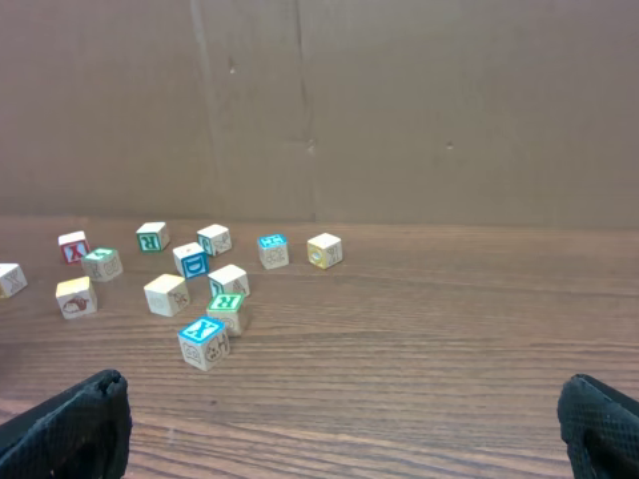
From the camera's viewpoint, should the picture-face cube located at [167, 293] be moved left or right to close the sideways gap to the cream picture cube located at [324, 245]?
Options: left | right
Answer: right
In a mirrored copy of this image, which would be further left, the picture-face cube located at [167, 293] or the cream picture cube located at [324, 245]?
Options: the cream picture cube | the picture-face cube
Answer: the cream picture cube
